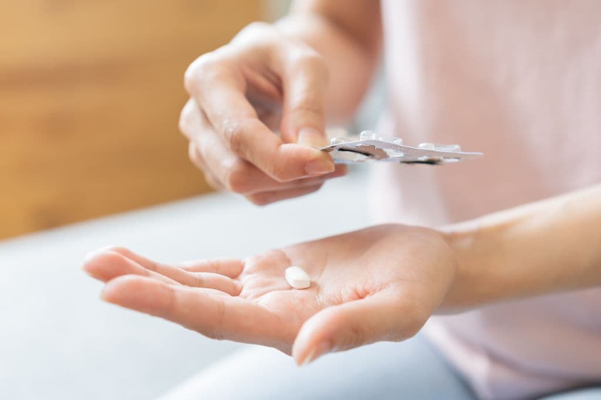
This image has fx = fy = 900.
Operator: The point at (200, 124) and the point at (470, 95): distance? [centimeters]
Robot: Somewhere around 16.6 centimeters.
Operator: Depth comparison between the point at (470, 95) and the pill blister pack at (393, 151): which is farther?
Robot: The farther one is the point at (470, 95).
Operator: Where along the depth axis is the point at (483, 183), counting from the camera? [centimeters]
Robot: The depth is 52.7 centimeters.
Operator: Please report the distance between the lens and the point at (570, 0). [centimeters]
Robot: It's about 48.8 centimeters away.
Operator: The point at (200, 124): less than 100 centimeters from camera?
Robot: yes
